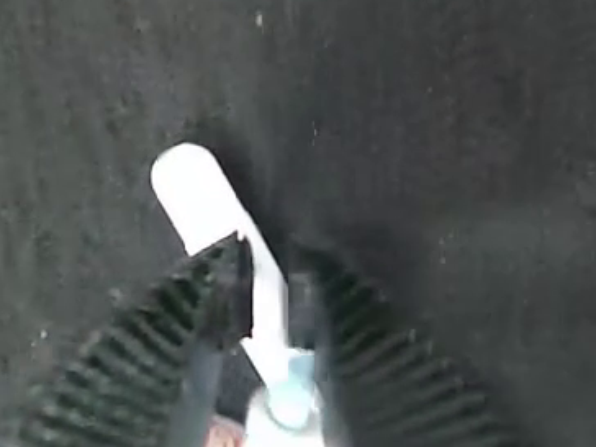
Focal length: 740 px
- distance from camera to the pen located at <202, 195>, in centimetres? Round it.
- The camera is 12 cm from the pen located at <202, 195>.
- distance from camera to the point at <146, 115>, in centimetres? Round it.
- The camera is 13 cm from the point at <146, 115>.
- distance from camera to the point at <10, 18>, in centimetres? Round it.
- The camera is 12 cm from the point at <10, 18>.
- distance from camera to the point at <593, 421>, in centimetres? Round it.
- The camera is 15 cm from the point at <593, 421>.
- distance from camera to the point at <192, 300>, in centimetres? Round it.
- The camera is 11 cm from the point at <192, 300>.
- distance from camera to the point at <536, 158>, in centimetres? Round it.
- The camera is 12 cm from the point at <536, 158>.
